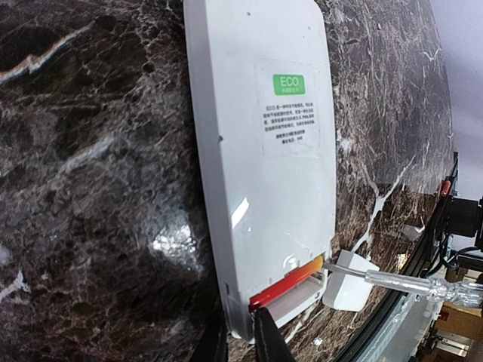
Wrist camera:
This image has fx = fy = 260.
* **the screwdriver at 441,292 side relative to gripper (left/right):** right
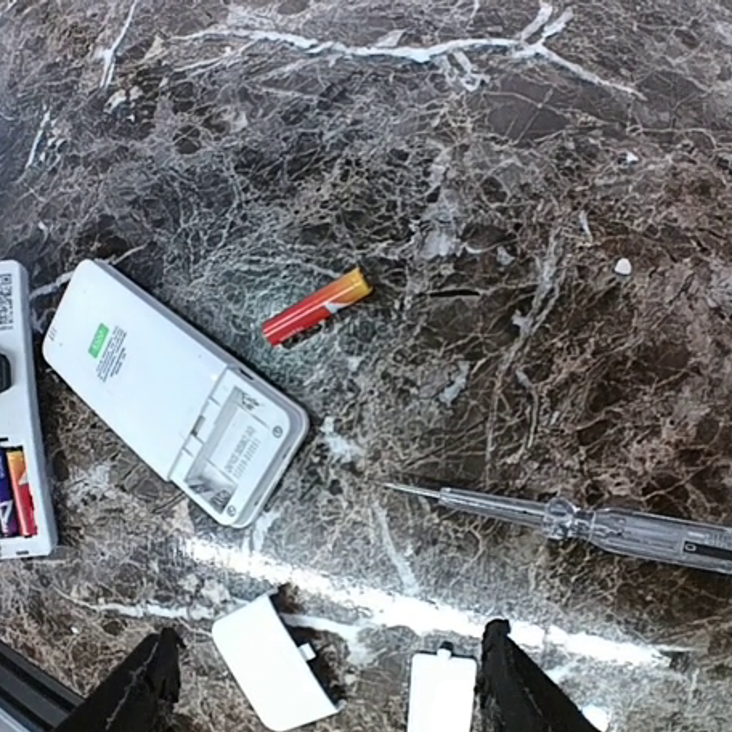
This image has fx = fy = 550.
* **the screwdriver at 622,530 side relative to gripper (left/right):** right
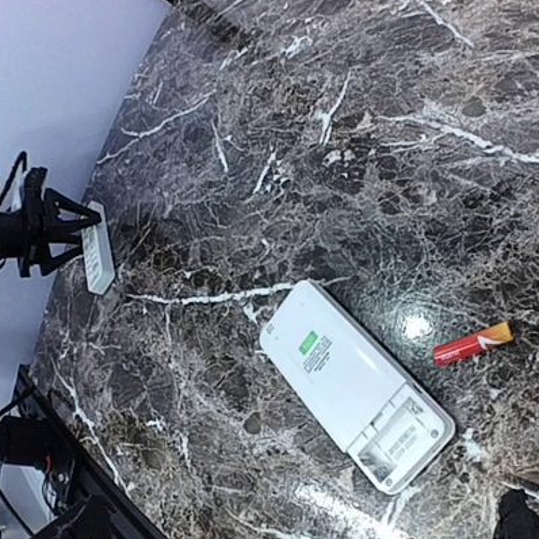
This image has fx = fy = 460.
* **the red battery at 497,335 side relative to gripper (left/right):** right
